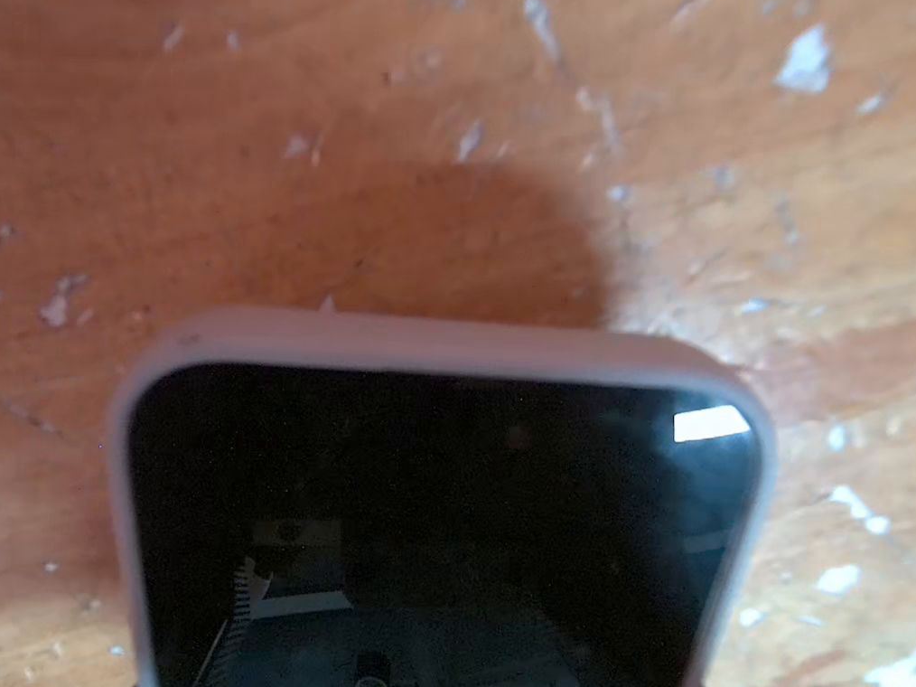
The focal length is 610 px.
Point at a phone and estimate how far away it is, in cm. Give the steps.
Position in the image: (474, 625)
Endpoints: (132, 617), (722, 617)
Size in pixels = 722 - 132 = 590 px
True size ≈ 7.3 cm
Distance = focal length * true size / size in pixels = 610 * 7.3 / 590 = 7.5 cm
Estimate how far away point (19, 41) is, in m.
0.072
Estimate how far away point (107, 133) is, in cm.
7.6
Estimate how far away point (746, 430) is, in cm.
6.6
